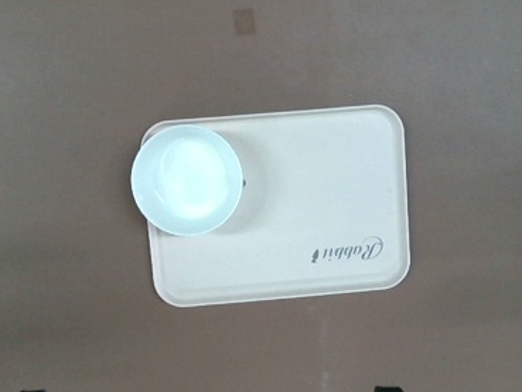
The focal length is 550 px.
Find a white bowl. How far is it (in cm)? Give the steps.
Location: (188, 174)
Edge pixels: (132, 180), (242, 180)
Size in the image = 242 - 132 = 110 px
Real size: about 12.0 cm
Distance = focal length * real size / size in the image = 550 * 12.0 / 110 = 60.0 cm
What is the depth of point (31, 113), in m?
0.626
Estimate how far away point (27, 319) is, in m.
0.652
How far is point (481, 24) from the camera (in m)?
0.633
